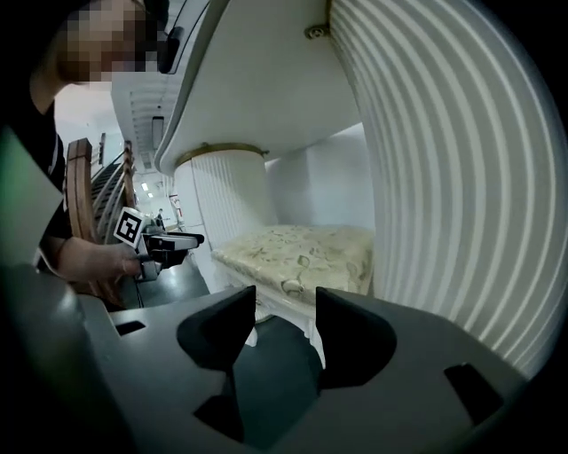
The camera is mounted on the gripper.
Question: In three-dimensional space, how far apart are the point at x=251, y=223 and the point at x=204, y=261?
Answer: 0.212 m

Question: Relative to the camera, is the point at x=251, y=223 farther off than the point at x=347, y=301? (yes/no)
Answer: yes

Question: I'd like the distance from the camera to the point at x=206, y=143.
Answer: 0.337 m

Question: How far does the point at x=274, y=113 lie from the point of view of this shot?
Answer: 0.282 m

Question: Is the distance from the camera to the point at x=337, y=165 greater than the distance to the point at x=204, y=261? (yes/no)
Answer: yes

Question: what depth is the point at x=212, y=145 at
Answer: 0.357 m

